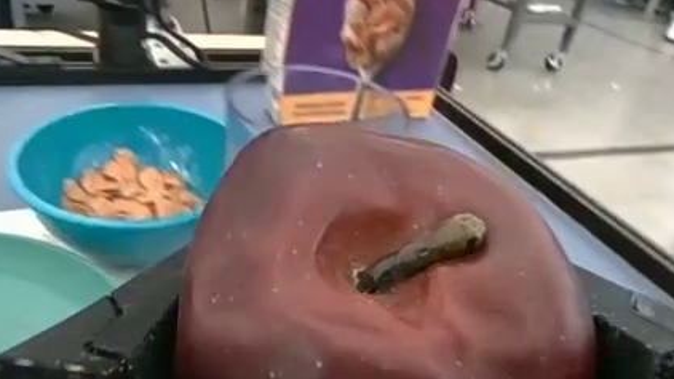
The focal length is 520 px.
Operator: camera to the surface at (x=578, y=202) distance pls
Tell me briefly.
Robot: Maybe 459 mm.
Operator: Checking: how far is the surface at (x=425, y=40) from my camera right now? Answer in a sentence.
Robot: I'd estimate 532 mm.
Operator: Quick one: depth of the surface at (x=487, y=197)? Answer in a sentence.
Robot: It's about 77 mm away.
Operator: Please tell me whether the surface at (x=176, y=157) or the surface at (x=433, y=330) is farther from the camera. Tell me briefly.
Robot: The surface at (x=176, y=157).
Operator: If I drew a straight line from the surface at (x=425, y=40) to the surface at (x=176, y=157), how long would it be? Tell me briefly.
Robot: Straight line: 295 mm.
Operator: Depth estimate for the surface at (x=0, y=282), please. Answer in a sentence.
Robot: The depth is 262 mm.
